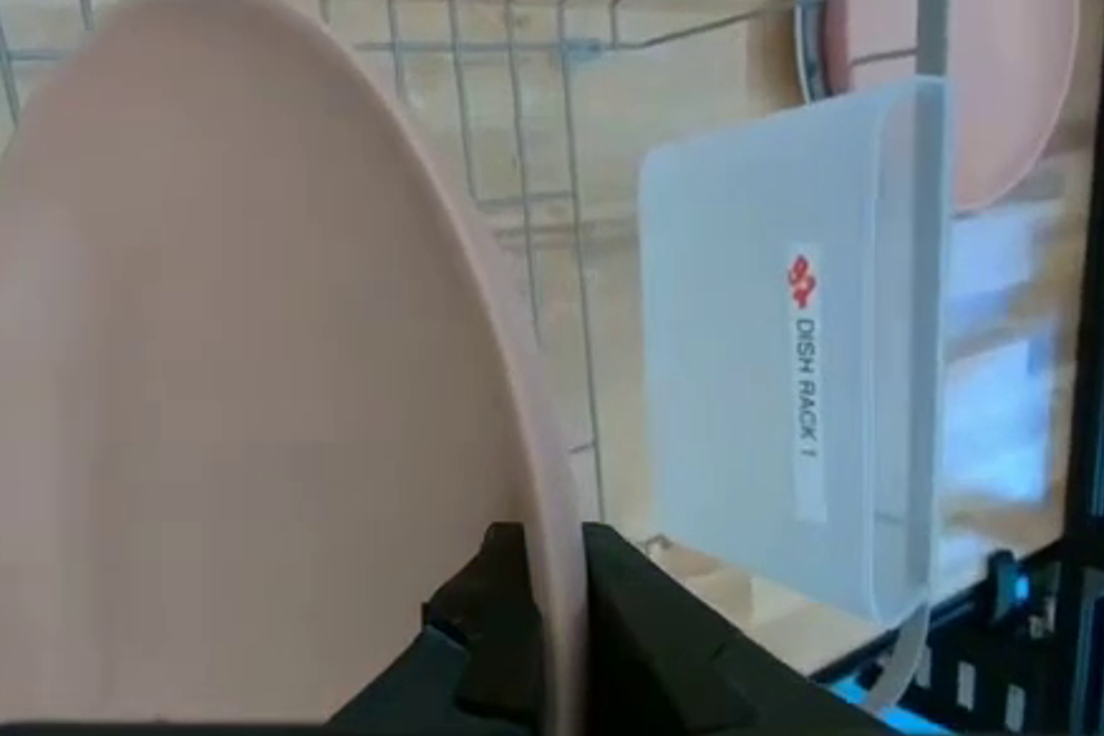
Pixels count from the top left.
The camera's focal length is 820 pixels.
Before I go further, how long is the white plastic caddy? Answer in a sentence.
The maximum extent of the white plastic caddy is roughly 8.0 in.
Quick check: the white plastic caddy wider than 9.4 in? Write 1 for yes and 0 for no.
0
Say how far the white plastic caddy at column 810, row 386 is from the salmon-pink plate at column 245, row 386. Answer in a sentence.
Taking depth into account, the white plastic caddy and the salmon-pink plate are 10.3 in apart.
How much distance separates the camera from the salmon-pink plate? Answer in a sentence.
From the viewpoint of this photo, the salmon-pink plate is 6.1 in away.
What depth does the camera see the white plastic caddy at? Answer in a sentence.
Looking through the camera, the white plastic caddy is about 13.2 in away.
